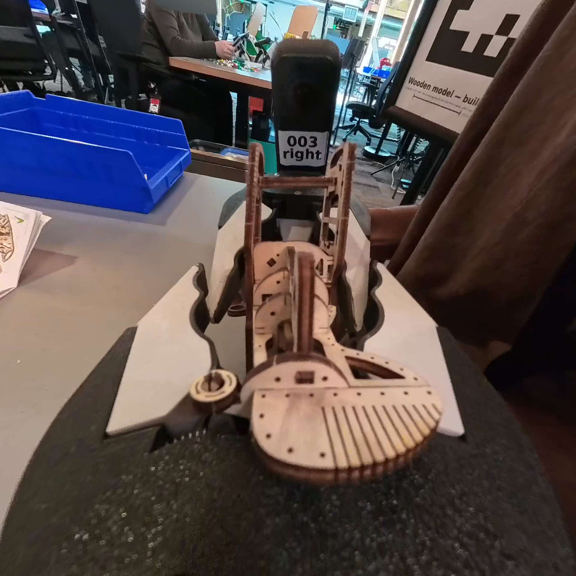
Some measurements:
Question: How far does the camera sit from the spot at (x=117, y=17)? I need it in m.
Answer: 1.381 meters

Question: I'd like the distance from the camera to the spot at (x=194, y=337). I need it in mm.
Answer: 83 millimeters

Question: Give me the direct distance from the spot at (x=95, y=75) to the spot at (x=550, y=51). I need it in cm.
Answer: 361.8 centimeters

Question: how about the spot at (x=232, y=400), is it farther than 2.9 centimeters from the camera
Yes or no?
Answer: Yes

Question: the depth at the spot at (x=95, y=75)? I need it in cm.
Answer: 239.4 centimeters

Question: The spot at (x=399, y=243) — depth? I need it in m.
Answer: 0.305 meters

